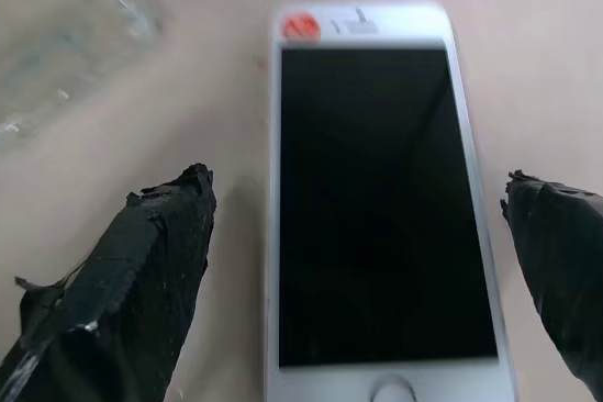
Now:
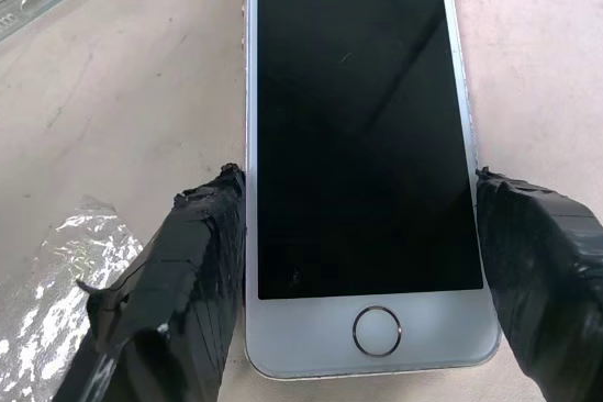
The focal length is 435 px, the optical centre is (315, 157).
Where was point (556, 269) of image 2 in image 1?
on the gripper
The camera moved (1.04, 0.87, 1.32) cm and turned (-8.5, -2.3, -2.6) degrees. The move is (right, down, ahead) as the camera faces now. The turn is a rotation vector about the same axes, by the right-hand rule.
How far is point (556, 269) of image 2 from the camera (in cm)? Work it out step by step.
Match in image 1: it moves with the camera, so can't triangulate
Depth by eye ~ 6.5 cm
